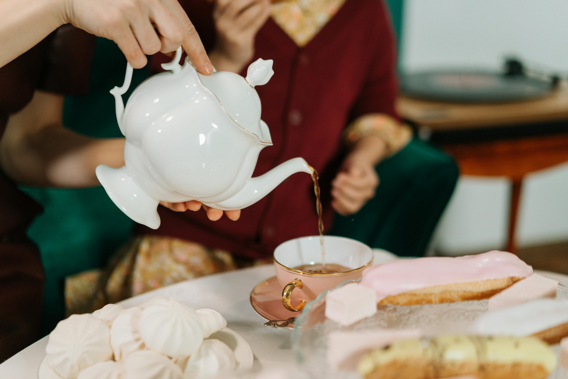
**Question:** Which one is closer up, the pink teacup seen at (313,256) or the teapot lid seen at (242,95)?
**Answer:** teapot lid

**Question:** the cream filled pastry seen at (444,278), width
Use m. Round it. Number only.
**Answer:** 0.04

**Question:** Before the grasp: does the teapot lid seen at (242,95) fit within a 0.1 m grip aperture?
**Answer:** yes

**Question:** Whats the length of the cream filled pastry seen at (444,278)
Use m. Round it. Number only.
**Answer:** 0.14

